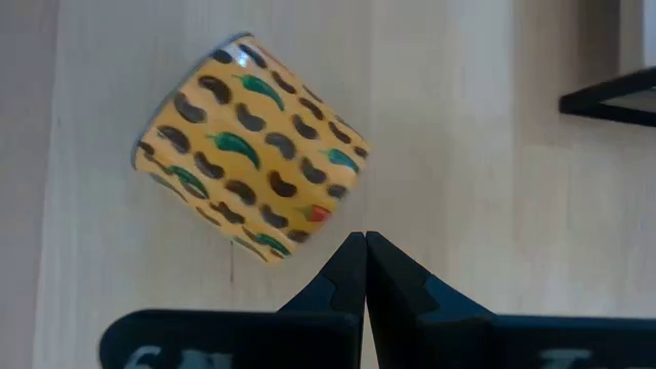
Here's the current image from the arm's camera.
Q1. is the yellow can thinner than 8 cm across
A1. yes

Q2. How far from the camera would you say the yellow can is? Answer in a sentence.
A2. Its depth is about 9.7 cm.

